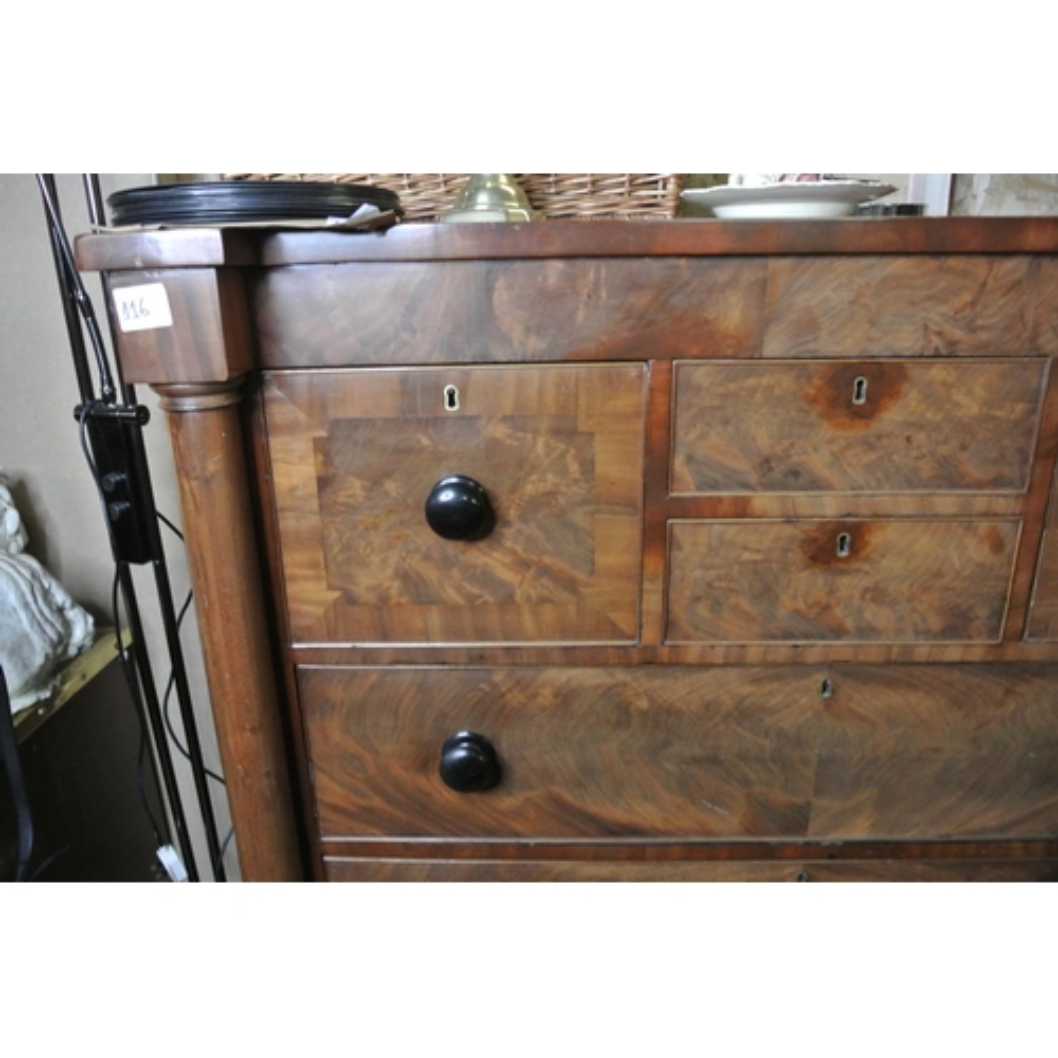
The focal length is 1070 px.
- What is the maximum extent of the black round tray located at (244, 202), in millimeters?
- I'd guess 240 mm.
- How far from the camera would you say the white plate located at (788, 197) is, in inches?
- 37.5 in from the camera.
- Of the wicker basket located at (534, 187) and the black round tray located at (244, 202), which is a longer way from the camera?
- It's the wicker basket.
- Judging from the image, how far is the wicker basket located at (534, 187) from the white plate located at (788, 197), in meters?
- That's roughly 0.281 m.
